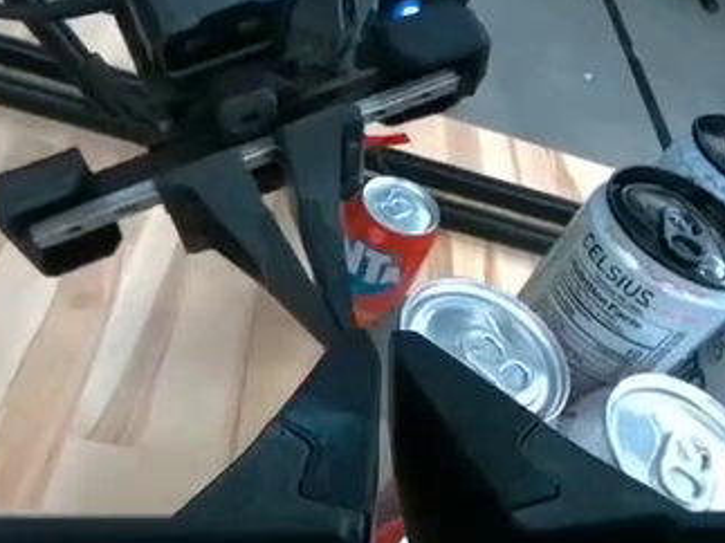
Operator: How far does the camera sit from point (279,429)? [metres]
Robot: Approximately 0.07 m.
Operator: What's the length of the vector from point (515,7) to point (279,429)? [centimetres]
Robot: Approximately 327 cm.
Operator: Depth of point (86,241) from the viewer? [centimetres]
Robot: Approximately 27 cm.
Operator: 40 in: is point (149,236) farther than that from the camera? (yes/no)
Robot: No.
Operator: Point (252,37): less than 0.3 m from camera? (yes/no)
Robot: Yes.
